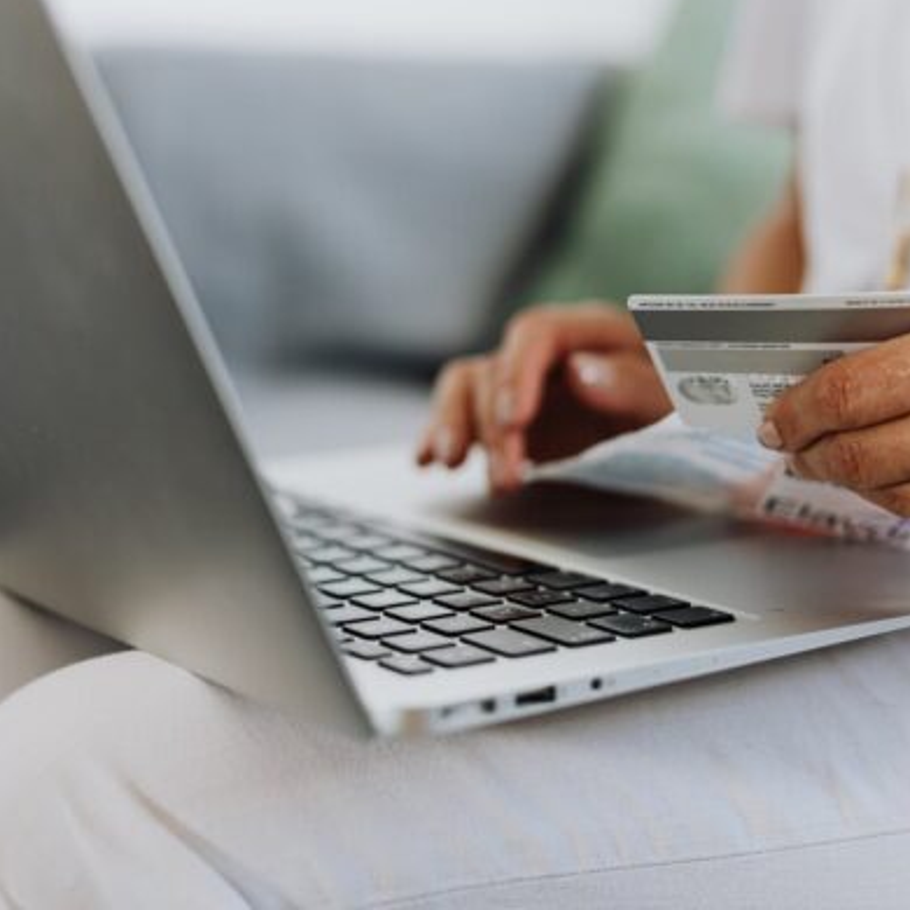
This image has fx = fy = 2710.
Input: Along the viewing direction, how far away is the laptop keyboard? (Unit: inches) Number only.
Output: 30.8
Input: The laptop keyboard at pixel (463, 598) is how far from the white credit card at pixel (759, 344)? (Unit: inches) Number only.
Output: 4.5
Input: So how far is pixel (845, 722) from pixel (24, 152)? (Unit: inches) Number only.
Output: 11.4
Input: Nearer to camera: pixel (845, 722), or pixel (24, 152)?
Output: pixel (24, 152)
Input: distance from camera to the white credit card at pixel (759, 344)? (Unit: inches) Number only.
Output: 29.8
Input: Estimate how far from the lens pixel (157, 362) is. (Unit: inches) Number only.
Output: 25.9
